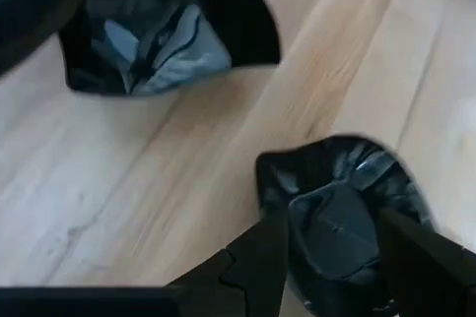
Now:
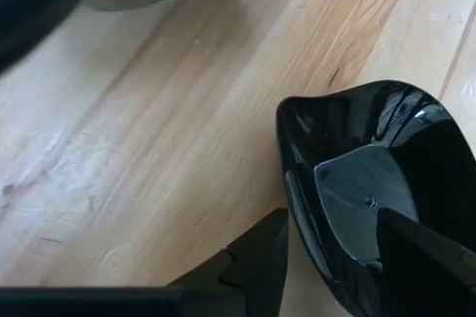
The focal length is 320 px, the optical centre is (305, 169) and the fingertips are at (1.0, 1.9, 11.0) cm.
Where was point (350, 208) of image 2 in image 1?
[320, 233]
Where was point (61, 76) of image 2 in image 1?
[106, 147]
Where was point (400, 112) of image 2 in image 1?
[350, 160]
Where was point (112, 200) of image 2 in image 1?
[144, 235]
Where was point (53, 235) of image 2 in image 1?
[102, 263]
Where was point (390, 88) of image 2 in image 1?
[341, 140]
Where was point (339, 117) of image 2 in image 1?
[304, 165]
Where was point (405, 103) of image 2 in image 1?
[353, 153]
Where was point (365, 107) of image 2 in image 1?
[323, 157]
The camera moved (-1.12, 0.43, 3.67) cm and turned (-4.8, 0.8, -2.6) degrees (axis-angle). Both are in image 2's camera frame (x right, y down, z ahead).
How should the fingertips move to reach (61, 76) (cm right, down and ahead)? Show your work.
Same point in image 1: (106, 147)
Lens distortion: small
Corrected for the turn = (106, 147) rotated by (4.8, -0.8, 2.6) degrees = (99, 110)
Shift in x = 99 − 61 = 38 px
Pixels from centre = 99 − 305 = -206 px
Depth = (focal length × move right − pixels from centre × move ahead) ÷ shift = (320 × (-1.12) − (-206) × 3.67) ÷ 38 = (-358.4 − (-756.02)) ÷ 38 = 397.62 ÷ 38 = 10.5 cm
Right of the camera = (x − centre x) × depth ÷ focal length = (61 − 305) × 10.5 ÷ 320 = -8.0 cm
Down from the camera = (y − centre y) × depth ÷ focal length = (76 − 169) × 10.5 ÷ 320 = -3.1 cm
From the fingertips = (right, down, depth) − fingertips = (-8.0, -3.1, 10.5) − (1.0, 1.9, 11.0) = (-9.0, -5.0, -0.5) cm
Between the fingers? no
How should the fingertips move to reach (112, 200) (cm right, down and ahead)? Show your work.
Same point in image 1: (144, 235)
Lens distortion: small
Corrected for the turn = (144, 235) rotated by (4.8, -0.8, 2.6) degrees = (138, 200)
Shift in x = 138 − 112 = 26 px
Pixels from centre = 138 − 305 = -167 px
Depth = (focal length × move right − pixels from centre × move ahead) ÷ shift = (320 × (-1.12) − (-167) × 3.67) ÷ 26 = (-358.4 − (-612.89)) ÷ 26 = 254.49 ÷ 26 = 9.8 cm
Right of the camera = (x − centre x) × depth ÷ focal length = (112 − 305) × 9.8 ÷ 320 = -5.9 cm
Down from the camera = (y − centre y) × depth ÷ focal length = (200 − 169) × 9.8 ÷ 320 = 0.9 cm
From the fingertips = (right, down, depth) − fingertips = (-5.9, 0.9, 9.8) − (1.0, 1.9, 11.0) = (-6.9, -1.0, -1.2) cm
Between the fingers? no
